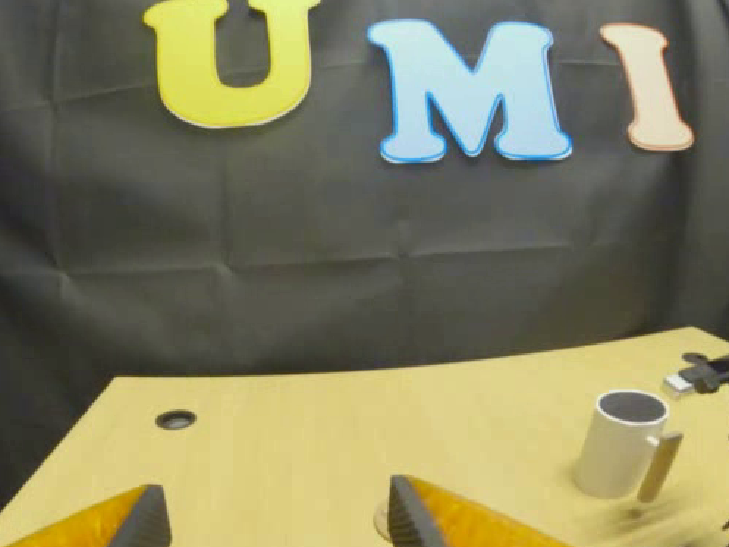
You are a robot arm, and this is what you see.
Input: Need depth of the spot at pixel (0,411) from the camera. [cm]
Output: 88.7 cm
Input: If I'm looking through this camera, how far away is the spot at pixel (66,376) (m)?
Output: 0.920 m
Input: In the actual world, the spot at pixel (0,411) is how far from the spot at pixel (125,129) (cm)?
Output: 87.0 cm
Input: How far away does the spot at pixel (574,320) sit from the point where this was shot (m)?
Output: 1.043 m
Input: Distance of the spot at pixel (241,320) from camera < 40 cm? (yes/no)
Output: no
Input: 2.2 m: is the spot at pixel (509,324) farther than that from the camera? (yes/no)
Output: no
